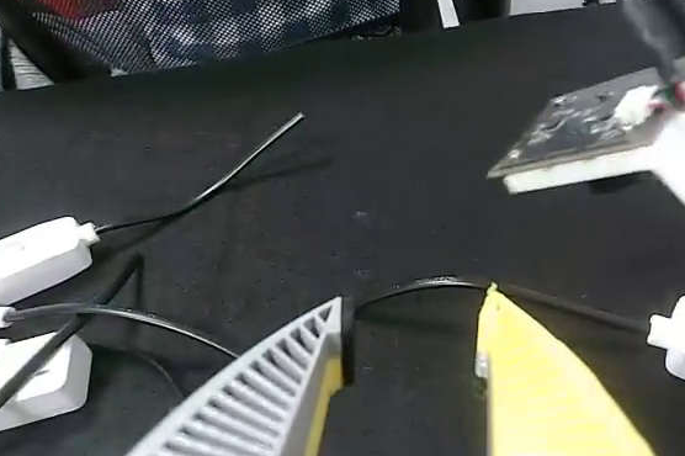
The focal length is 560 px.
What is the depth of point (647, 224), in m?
0.262
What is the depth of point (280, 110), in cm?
36.6
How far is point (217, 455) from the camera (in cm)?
8.1
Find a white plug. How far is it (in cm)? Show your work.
Pixel: (48, 253)
Edge pixels: (29, 229), (52, 284)
Apparent size = √((52 - 29)² + (284 - 229)²) = 60 px
Real size ≈ 3.1 cm
Depth = focal length · real size / apparent size = 560 · 3.1 / 60 = 28.9 cm
